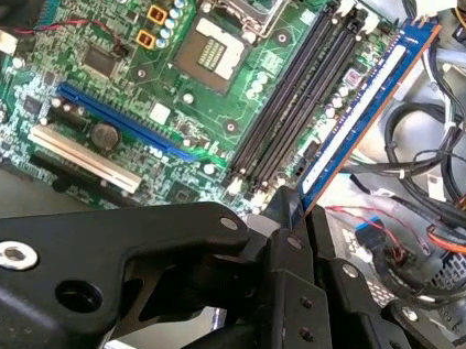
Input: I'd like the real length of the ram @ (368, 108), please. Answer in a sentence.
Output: The overall length of the ram @ (368, 108) works out to 6.8 centimetres.
